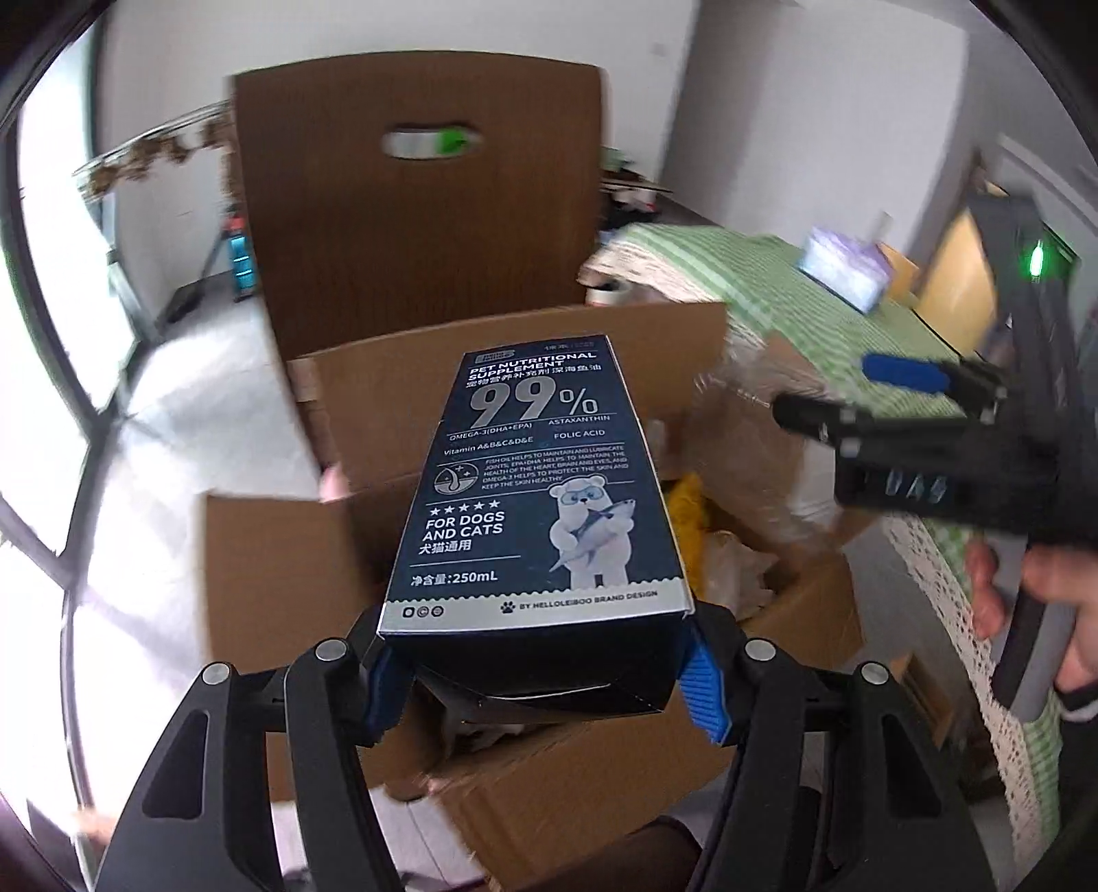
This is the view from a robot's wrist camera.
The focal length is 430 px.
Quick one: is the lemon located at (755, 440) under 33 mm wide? not in this picture
